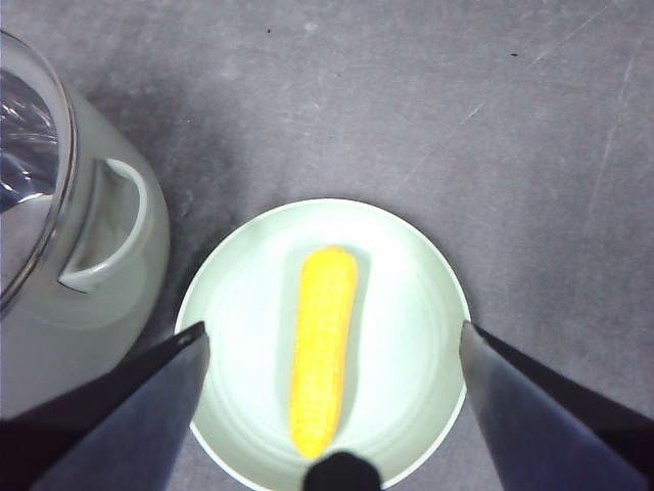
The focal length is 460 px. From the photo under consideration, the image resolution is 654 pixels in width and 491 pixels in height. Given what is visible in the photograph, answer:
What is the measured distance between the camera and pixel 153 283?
0.322m

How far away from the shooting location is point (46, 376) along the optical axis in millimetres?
264

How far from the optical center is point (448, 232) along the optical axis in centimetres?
35.6

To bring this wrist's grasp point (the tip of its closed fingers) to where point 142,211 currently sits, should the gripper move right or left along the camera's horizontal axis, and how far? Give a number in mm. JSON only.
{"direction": "left", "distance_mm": 103}

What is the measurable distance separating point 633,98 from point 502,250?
0.175 meters

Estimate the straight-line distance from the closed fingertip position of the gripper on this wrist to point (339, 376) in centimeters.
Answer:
17.0

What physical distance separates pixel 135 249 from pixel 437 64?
30.6 cm

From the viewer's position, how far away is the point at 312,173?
387 mm

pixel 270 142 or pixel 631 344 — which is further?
pixel 270 142

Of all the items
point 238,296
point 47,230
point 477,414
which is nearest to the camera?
point 477,414

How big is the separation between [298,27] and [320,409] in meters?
0.353

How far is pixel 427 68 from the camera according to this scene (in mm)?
414

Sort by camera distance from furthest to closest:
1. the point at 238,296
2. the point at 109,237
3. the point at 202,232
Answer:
1. the point at 202,232
2. the point at 238,296
3. the point at 109,237

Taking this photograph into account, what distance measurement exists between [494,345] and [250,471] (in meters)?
0.233

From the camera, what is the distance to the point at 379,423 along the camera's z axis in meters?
0.309

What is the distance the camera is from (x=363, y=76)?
1.371ft

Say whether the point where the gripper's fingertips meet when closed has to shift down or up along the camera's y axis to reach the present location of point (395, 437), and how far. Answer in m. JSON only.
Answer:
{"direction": "down", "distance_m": 0.100}

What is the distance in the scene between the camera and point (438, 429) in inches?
11.30

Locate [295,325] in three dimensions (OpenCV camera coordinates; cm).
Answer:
(-2.9, 6.0, 33.8)

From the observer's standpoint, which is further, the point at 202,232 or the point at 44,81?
the point at 202,232

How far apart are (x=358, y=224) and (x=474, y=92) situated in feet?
0.535

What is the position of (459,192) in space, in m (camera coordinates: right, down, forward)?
(0.099, -0.041, 0.366)

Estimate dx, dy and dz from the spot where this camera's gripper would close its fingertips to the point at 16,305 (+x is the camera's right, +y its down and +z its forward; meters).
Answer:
(-0.154, 0.004, 0.089)

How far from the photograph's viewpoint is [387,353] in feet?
1.064

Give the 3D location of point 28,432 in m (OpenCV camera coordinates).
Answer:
(-0.043, 0.026, 0.064)

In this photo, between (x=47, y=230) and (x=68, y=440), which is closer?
(x=68, y=440)

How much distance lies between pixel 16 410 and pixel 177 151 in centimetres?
23.2
